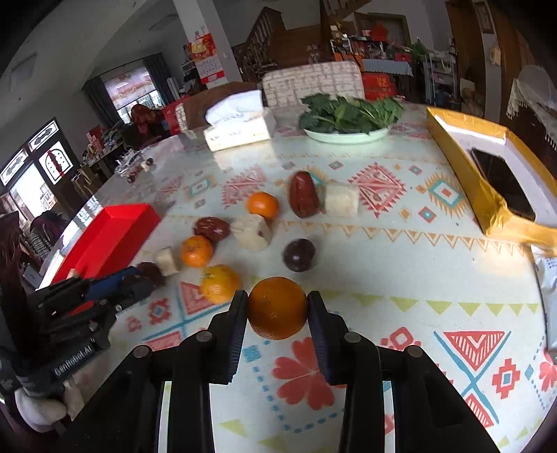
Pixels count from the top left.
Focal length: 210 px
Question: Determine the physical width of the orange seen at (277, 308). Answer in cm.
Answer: 3.1 centimeters wide.

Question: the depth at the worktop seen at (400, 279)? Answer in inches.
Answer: Maybe 5.9 inches.

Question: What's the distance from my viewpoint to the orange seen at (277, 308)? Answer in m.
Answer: I'd estimate 0.103 meters.

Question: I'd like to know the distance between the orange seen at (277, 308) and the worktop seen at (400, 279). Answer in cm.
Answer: The distance is about 11.0 centimeters.

